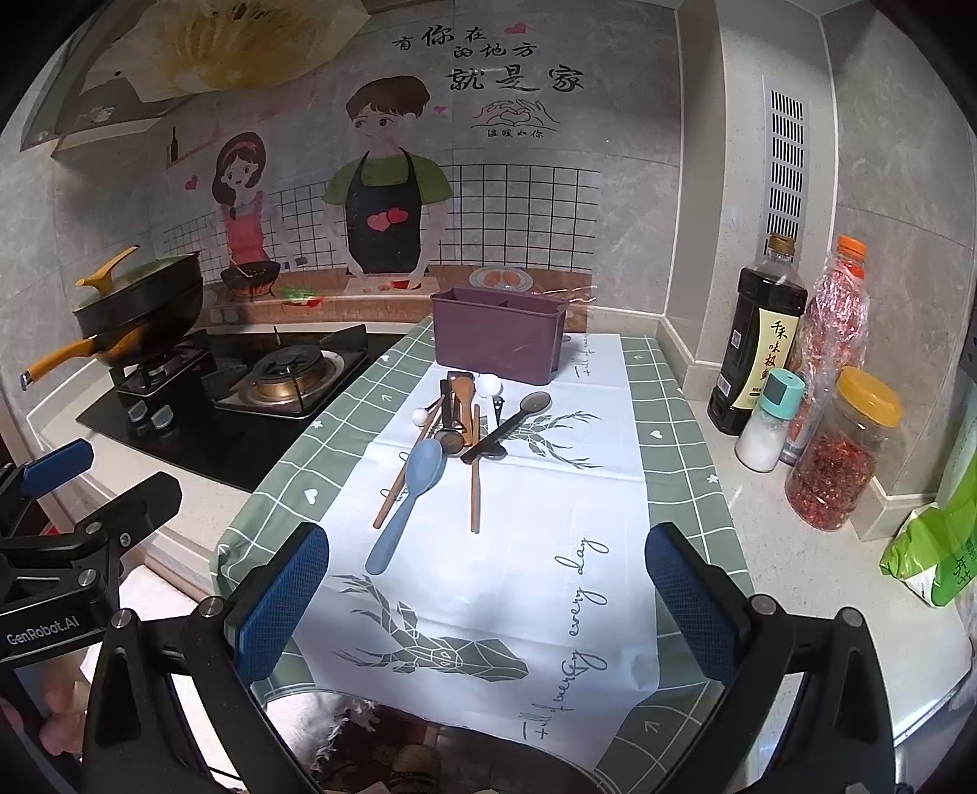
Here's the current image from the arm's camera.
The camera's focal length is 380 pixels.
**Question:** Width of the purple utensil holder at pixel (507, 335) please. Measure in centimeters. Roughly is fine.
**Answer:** 18 cm

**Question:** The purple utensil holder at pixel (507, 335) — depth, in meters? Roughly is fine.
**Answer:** 0.50 m

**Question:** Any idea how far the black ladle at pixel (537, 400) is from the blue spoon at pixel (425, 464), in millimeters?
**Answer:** 180 mm

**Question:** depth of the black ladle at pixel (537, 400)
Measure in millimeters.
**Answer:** 476 mm

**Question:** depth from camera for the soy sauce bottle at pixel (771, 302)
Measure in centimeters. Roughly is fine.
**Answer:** 32 cm

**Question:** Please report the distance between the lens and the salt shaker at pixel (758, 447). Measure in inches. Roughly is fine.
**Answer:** 14 in

